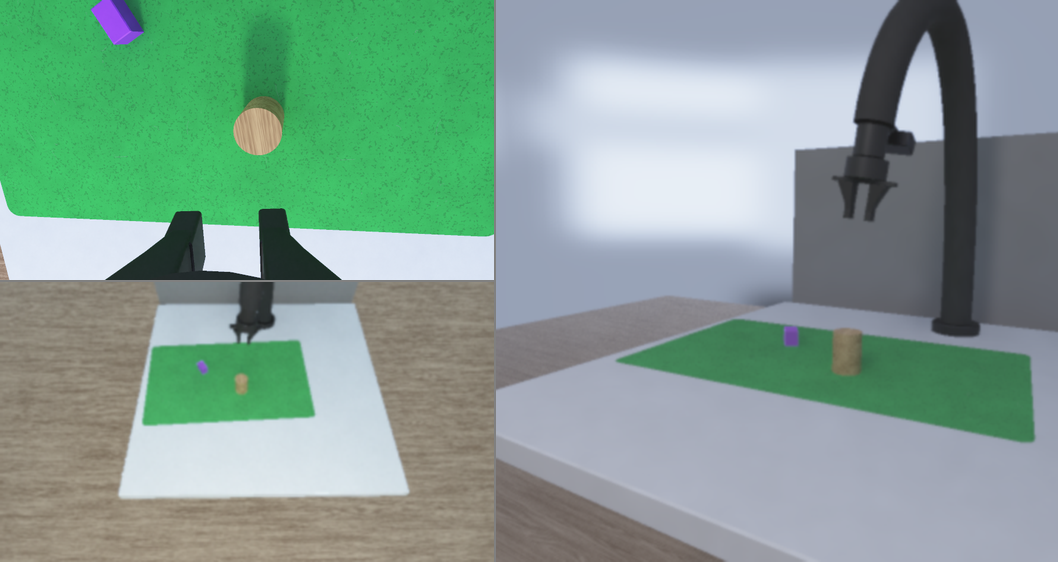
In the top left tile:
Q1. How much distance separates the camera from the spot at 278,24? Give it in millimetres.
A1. About 296 mm

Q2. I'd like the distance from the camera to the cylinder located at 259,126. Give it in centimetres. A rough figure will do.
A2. About 27 cm

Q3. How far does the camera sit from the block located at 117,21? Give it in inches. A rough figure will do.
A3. About 11 in

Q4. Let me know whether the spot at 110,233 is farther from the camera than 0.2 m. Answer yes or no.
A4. Yes

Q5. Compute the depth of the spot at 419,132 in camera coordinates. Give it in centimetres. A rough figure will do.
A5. About 31 cm

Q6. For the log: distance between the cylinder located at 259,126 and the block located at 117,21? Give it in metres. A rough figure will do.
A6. About 0.16 m

